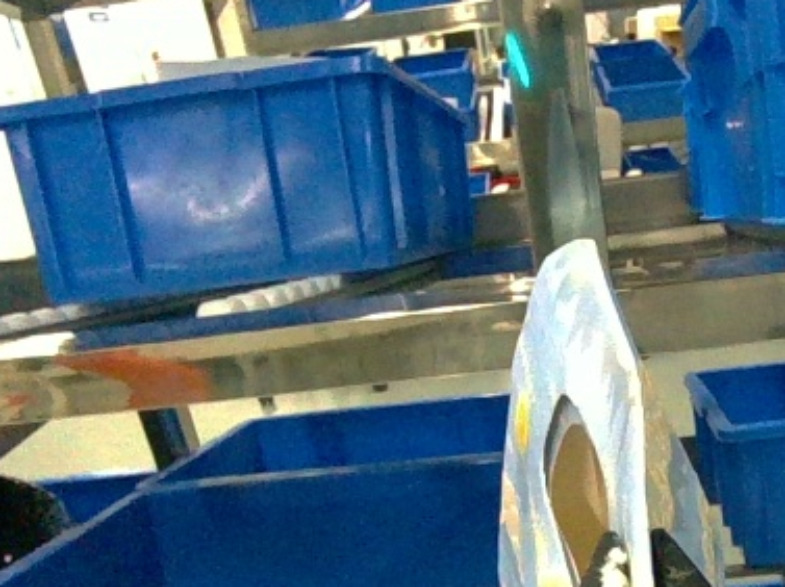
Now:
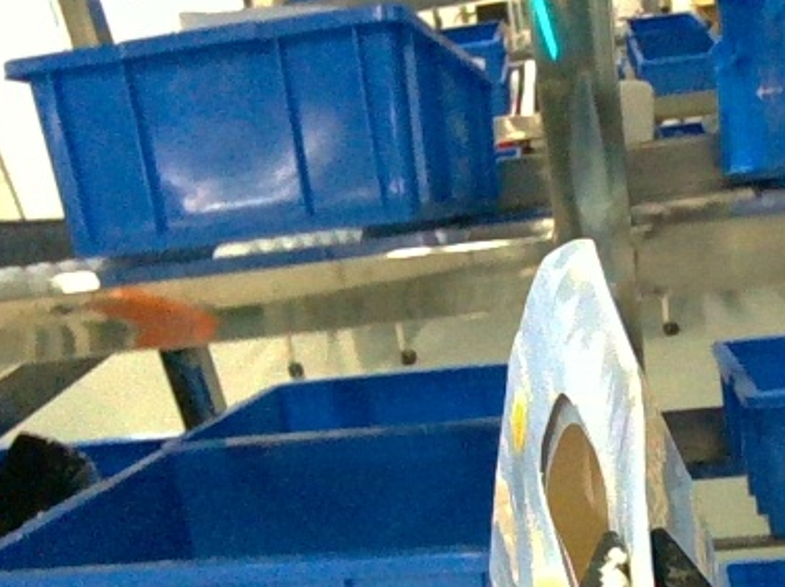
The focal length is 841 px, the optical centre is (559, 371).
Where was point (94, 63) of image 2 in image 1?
[71, 112]
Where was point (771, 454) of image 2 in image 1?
[744, 486]
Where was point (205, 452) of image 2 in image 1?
[179, 494]
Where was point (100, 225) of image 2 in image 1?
[75, 270]
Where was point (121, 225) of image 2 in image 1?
[97, 270]
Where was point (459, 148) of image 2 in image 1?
[435, 192]
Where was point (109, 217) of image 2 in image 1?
[84, 262]
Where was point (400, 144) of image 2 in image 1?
[377, 191]
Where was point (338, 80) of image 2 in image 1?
[315, 129]
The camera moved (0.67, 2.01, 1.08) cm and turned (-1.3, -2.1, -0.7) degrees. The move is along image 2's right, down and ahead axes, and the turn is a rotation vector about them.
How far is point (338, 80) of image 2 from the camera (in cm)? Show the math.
Match in image 1: (315, 129)
Lens distortion: small
Corrected for the turn = (315, 129) rotated by (1.3, 2.1, 0.7) degrees = (350, 108)
Parallax in y = 108 - 80 = 28 px
Pixels from centre = 108 - 371 = -263 px
Depth = (focal length * move down - pixels from centre * move ahead) / parallax = (841 * 2.01 - (-263) * 1.08) / 28 = (1690.41 - (-284.04)) / 28 = 1974.45 / 28 = 70.5 cm
